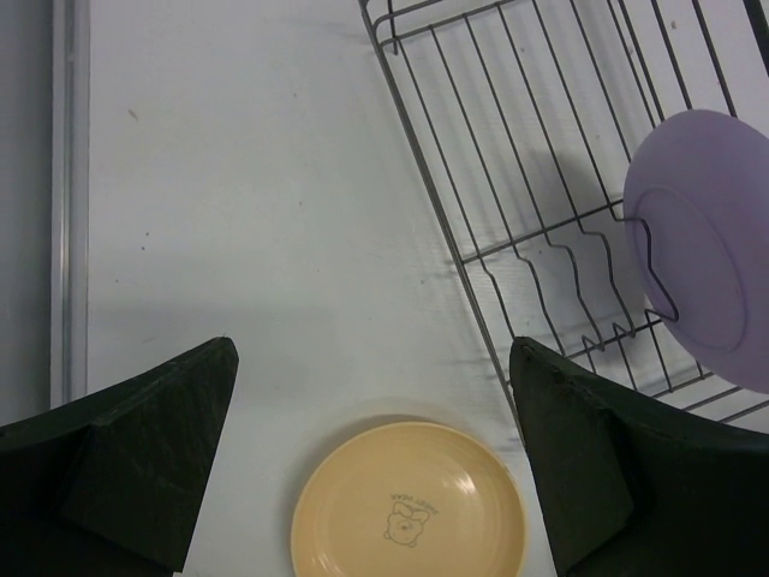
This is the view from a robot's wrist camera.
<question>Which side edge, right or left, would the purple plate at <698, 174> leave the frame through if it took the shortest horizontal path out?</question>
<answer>right</answer>
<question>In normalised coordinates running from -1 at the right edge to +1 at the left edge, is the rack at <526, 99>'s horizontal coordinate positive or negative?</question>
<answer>negative</answer>
